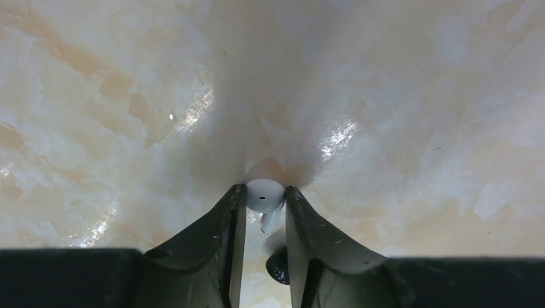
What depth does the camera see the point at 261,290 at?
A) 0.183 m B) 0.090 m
A
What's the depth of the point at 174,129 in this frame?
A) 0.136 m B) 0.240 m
A
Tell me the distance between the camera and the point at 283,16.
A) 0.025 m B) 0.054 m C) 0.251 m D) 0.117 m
D
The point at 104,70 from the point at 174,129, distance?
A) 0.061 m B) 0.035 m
B
